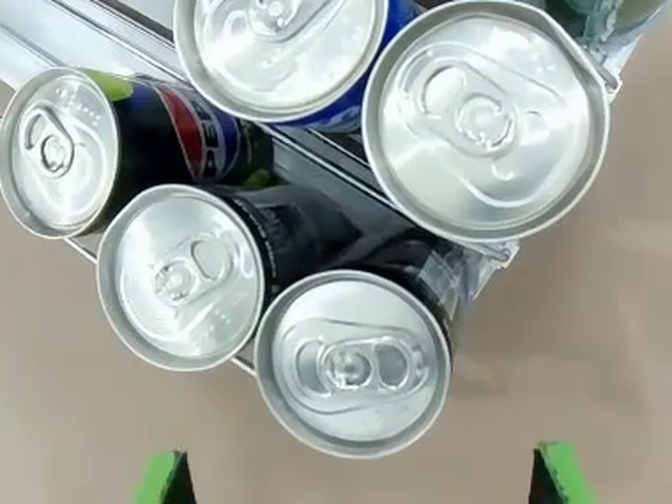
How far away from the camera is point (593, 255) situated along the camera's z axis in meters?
0.261

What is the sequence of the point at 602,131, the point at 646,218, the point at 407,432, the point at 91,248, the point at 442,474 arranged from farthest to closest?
the point at 91,248 → the point at 442,474 → the point at 646,218 → the point at 407,432 → the point at 602,131

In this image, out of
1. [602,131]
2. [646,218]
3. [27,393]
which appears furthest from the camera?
[27,393]

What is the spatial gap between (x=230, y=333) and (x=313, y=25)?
85 millimetres

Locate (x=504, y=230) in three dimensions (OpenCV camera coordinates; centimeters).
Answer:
(3.6, -0.5, 13.4)

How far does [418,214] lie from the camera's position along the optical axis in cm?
13.6

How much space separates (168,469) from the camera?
0.129 meters

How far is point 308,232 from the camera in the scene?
0.202 m

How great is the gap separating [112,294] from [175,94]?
0.072m

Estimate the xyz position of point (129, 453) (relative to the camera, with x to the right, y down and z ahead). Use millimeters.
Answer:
(-121, 117, 346)

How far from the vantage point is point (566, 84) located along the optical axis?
0.410 ft

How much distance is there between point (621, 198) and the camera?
25.4 centimetres

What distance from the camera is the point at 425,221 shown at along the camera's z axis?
0.448 ft

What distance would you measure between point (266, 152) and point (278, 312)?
128 millimetres

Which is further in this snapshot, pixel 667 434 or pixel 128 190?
pixel 667 434

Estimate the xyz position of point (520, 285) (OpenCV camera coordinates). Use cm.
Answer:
(8.1, 1.5, 27.1)

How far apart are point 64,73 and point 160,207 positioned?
5.3cm

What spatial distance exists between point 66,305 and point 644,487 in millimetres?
323

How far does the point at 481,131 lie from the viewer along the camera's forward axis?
0.428 ft

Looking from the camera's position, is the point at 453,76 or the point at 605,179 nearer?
the point at 453,76

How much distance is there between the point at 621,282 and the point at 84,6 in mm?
299

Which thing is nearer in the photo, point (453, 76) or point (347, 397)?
point (453, 76)

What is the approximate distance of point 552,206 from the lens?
13.1 cm
